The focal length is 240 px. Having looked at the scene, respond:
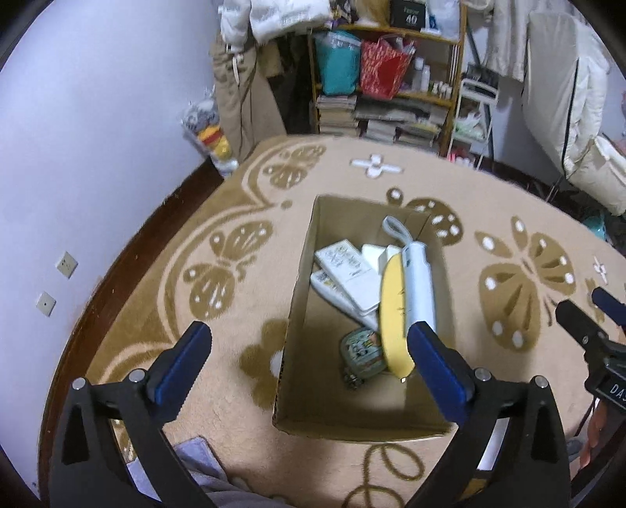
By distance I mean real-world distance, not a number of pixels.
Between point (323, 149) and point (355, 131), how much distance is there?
682 mm

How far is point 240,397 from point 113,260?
1022 mm

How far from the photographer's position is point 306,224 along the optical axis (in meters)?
0.39

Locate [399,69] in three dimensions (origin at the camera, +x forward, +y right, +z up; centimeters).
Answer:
(71.4, 36.2, 75.5)

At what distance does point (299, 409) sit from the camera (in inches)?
9.00

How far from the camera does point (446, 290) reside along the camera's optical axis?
20.6 cm

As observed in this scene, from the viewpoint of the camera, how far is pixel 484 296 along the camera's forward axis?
0.29 meters

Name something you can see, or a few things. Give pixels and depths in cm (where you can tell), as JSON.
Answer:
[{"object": "white tube", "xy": [419, 281], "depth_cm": 22.9}, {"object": "cardboard box", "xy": [301, 297]}, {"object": "butterfly rug", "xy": [245, 168], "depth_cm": 53.6}]

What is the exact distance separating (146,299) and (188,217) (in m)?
1.00

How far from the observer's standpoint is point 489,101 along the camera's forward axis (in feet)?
2.18

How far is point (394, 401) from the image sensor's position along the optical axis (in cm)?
22.9

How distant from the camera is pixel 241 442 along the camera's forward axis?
207 millimetres

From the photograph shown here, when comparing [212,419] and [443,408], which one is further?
[212,419]

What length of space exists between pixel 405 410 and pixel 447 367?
0.695 ft

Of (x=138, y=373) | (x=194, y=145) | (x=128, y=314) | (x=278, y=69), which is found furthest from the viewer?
(x=194, y=145)

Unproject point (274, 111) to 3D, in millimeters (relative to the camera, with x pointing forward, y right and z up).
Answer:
(1004, -172, 689)

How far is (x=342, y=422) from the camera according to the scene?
21.8 centimetres

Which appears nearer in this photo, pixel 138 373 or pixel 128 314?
pixel 138 373
